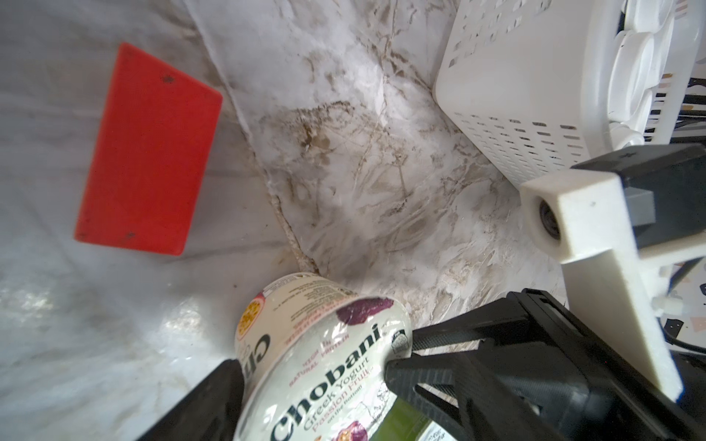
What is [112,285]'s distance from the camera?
0.100 metres

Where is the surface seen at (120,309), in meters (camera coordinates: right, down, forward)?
(-0.096, 0.031, 0.103)

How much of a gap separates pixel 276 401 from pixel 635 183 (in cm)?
13.9

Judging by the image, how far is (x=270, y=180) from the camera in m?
0.130

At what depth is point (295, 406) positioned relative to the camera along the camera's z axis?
0.293ft

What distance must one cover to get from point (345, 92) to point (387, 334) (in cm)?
12.7

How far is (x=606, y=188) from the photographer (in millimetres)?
81

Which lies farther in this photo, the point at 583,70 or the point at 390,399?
the point at 390,399

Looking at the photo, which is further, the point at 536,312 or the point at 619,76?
the point at 619,76

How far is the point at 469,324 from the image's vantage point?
0.476 feet

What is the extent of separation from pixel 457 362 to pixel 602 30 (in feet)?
0.397

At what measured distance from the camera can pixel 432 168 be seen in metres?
0.208

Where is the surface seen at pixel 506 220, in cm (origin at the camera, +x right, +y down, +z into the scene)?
(20.0, -1.0, 31.6)

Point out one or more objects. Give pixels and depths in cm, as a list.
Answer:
- small red block (149, 153): 7.8 cm

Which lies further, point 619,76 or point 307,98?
point 619,76

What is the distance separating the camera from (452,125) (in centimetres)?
21.1

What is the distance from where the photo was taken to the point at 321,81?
136 millimetres

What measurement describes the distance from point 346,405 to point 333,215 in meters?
0.094
